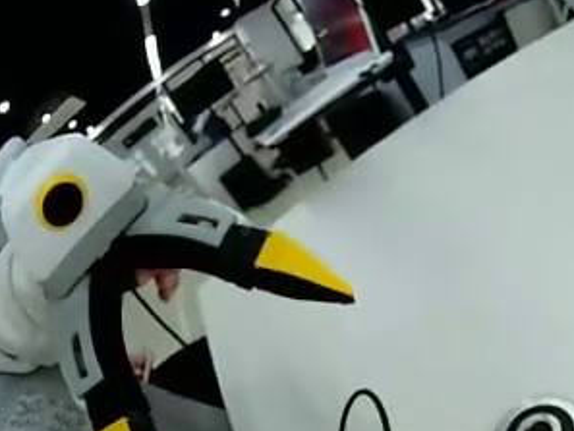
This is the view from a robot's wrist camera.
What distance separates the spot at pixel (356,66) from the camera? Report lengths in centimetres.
approx. 72 cm
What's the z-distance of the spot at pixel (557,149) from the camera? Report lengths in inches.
approx. 12 in
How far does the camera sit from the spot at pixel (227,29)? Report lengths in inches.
approx. 184 in
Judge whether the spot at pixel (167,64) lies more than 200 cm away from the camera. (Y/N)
Y
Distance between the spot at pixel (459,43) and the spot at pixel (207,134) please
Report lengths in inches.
approx. 90 in
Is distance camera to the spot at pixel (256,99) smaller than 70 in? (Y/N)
N
